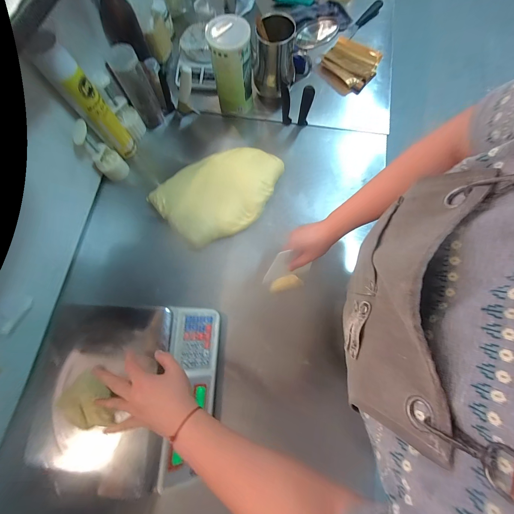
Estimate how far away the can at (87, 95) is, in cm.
56.9
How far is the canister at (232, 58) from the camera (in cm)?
65.3
